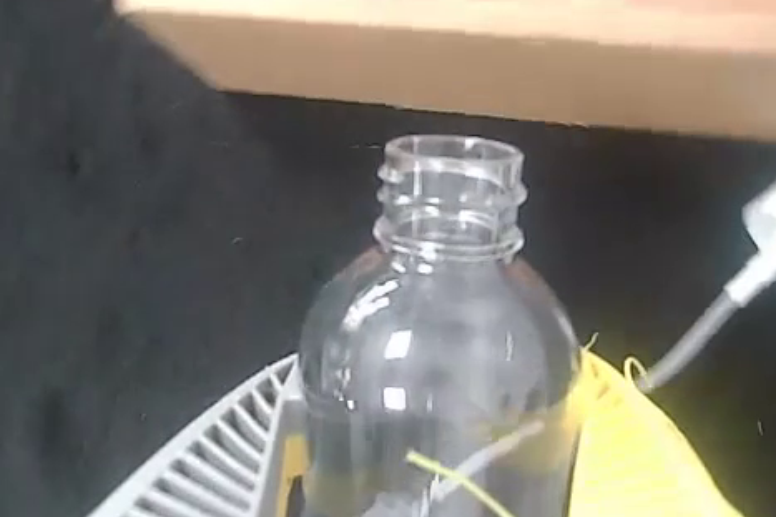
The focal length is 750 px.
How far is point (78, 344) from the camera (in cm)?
21.3
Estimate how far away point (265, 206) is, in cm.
21.1
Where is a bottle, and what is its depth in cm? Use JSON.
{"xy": [441, 351], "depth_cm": 10.1}
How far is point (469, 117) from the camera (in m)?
0.213
